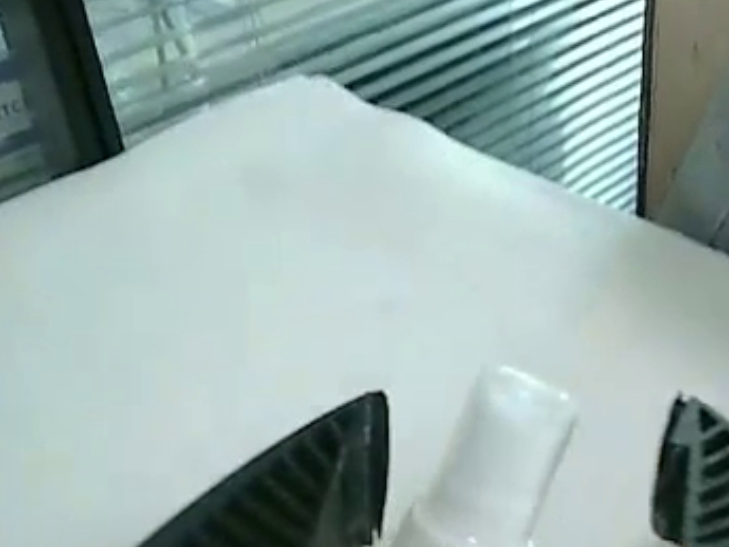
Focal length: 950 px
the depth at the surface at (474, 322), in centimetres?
52.1 centimetres

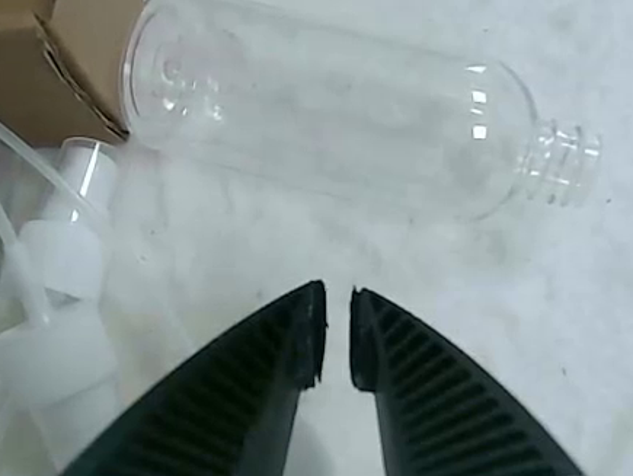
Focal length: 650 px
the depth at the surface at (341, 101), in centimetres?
18.8 centimetres

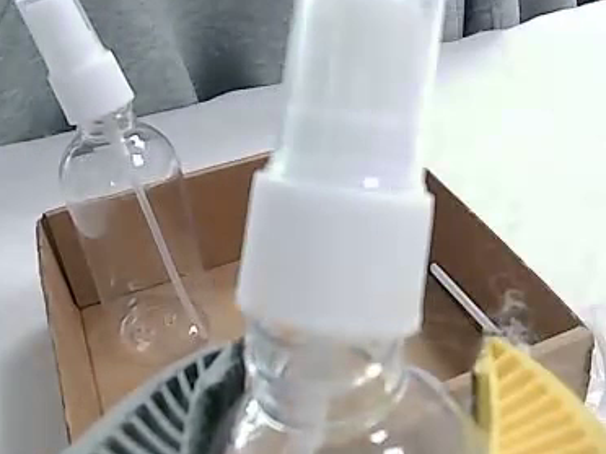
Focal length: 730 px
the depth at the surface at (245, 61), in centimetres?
53.2 centimetres

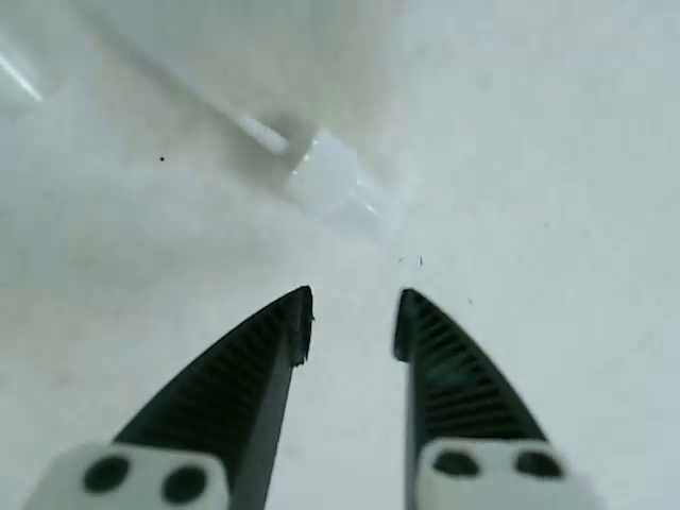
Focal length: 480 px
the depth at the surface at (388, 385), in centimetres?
19.1 centimetres

